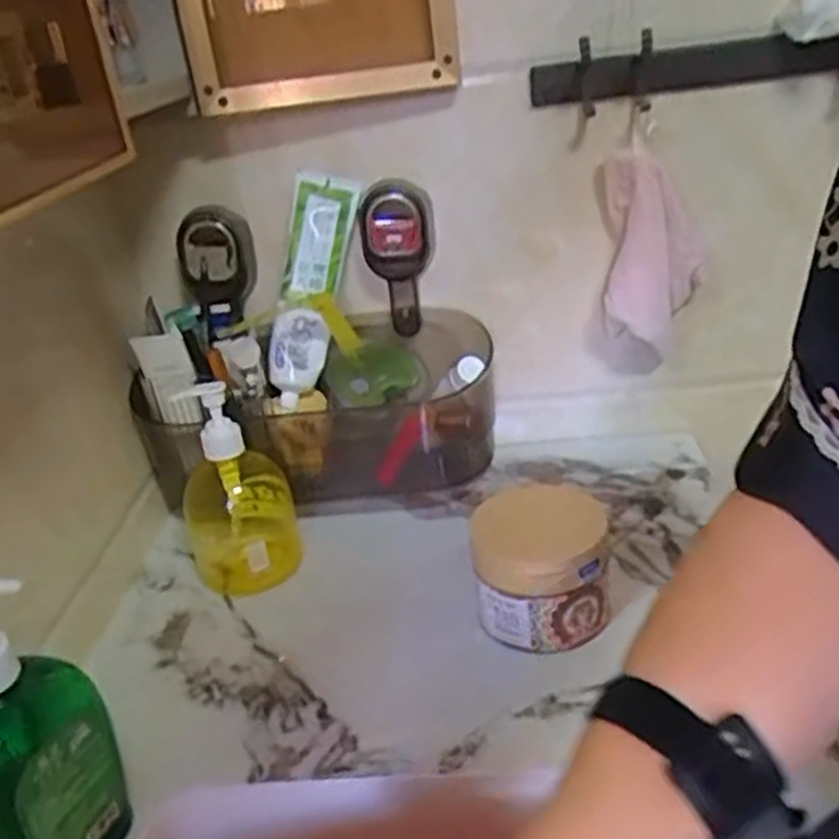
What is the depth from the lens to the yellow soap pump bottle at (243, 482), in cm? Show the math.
Edge pixels: (211, 381), (255, 593)
Physical span across the view ≈ 17.0 cm
Span in pixels = √((255 − 211)² + (593 − 381)²) = 217 px
Focal length ≈ 860 px
Distance from the camera = focal length × physical span ÷ span in pixels = 860 × 17.0 ÷ 217 = 67.4 cm
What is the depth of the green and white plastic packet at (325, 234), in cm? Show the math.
Edge pixels: (326, 174), (309, 294)
Physical span across the view ≈ 10.4 cm
Span in pixels = √((326 − 309)² + (294 − 174)²) = 121 px
Distance from the camera = focal length × physical span ÷ span in pixels = 860 × 10.4 ÷ 121 = 73.9 cm
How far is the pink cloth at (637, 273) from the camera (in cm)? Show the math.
Edge pixels: (642, 145), (622, 374)
Physical span across the view ≈ 19.9 cm
Span in pixels = √((642 − 622)² + (374 − 145)²) = 230 px
Distance from the camera = focal length × physical span ÷ span in pixels = 860 × 19.9 ÷ 230 = 74.4 cm
